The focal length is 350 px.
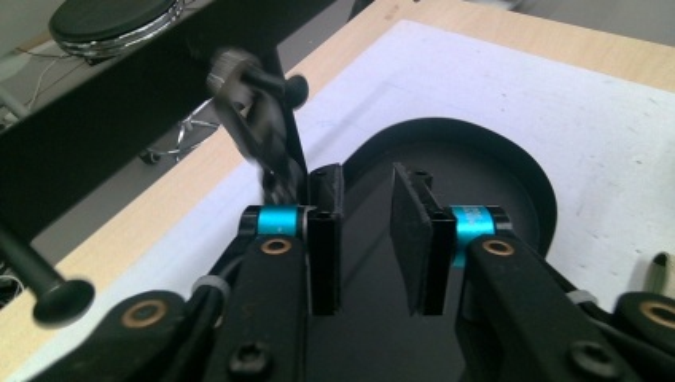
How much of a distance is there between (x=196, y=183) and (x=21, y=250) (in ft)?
0.82

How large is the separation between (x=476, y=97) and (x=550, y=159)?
9.5cm

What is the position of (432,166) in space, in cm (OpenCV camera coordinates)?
(8.2, -2.2, 30.0)

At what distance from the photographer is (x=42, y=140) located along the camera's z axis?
0.08m

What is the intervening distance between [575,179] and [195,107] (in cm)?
29.6

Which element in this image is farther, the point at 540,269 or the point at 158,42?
the point at 158,42

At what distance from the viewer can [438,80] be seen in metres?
0.37

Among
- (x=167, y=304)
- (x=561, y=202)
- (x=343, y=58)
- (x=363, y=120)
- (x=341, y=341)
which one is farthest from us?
(x=343, y=58)

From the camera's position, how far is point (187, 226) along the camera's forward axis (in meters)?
0.29

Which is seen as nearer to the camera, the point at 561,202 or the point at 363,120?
the point at 561,202

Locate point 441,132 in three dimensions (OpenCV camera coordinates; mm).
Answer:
(91, -51, 301)

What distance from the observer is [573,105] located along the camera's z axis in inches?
12.92

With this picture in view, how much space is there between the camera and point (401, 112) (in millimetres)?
344

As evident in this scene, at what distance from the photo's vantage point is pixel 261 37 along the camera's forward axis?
120 millimetres

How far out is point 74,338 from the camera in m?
0.24

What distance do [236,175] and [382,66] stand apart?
206 millimetres

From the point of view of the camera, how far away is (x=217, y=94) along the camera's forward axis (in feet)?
0.36
